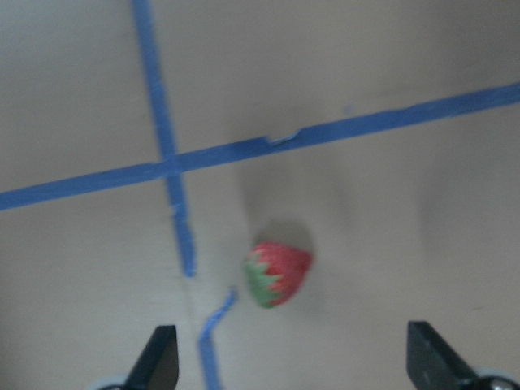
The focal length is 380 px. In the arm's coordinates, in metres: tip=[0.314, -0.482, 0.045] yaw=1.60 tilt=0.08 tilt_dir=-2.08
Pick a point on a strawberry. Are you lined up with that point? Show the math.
Strawberry: at (277, 267)
Going straight down, the gripper lands at: (290, 293)
Offset right in the image ≈ -0.005 m
Offset up in the image ≈ 0.023 m
Image right, in the arm's axes = (cos(yaw), sin(yaw)) = (cos(1.60), sin(1.60)) = (-0.029, 1.000)
Image up, in the arm's axes = (-sin(yaw), cos(yaw)) = (-1.000, -0.029)
Move = offset right · image right + offset up · image up = -0.005 · (-0.029, 1.000) + 0.023 · (-1.000, -0.029) = (-0.023, -0.006) m
Target = tip + move = (0.314, -0.482) + (-0.023, -0.006) = (0.291, -0.488) m
Length of the move = √((-0.023)² + (-0.006)²) = 0.024 m
Lined up (within 0.02 m)? 0.024 ≥ 0.02, so no
